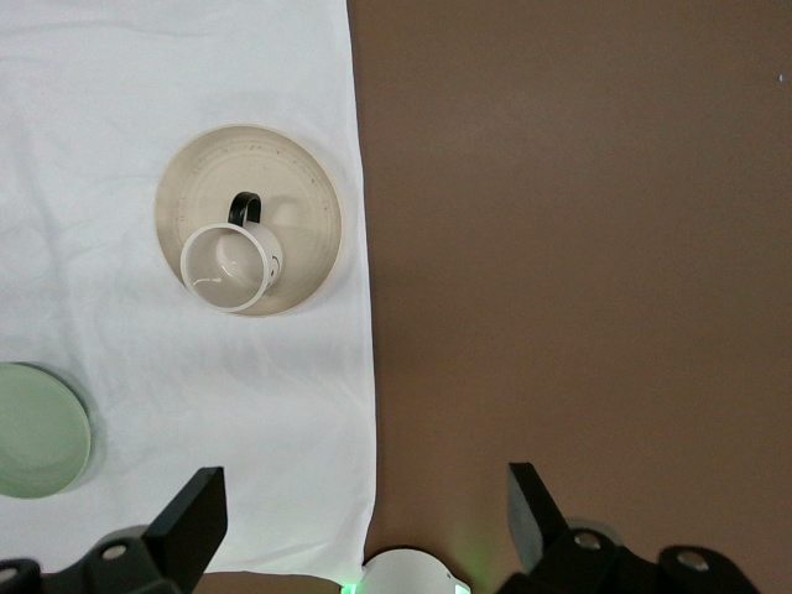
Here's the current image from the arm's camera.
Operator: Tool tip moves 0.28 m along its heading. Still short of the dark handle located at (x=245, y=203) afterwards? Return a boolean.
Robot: True
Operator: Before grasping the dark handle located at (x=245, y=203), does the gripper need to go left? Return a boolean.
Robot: True
